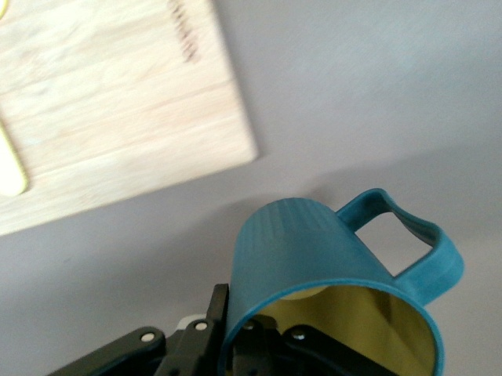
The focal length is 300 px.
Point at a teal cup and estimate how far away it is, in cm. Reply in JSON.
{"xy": [303, 270], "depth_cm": 10.6}
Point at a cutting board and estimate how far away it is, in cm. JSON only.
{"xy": [121, 106], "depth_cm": 22.8}
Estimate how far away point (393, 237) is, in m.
0.266
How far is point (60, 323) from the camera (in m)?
0.294
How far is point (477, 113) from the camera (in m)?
0.242
